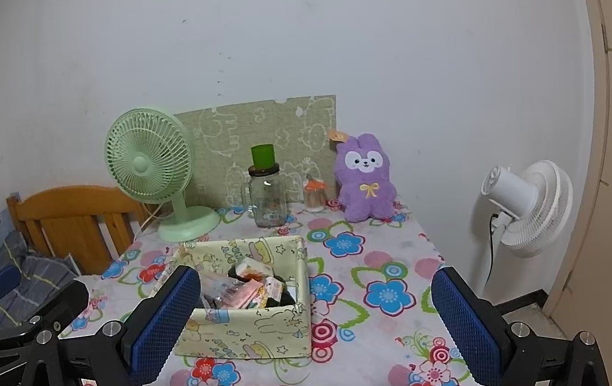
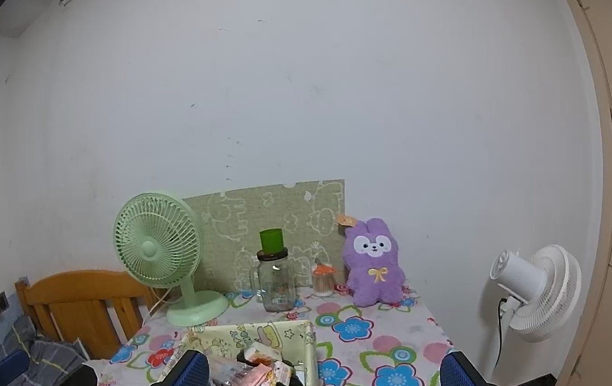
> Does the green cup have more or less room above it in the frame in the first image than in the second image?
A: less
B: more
A
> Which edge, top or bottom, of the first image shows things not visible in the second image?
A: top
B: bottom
B
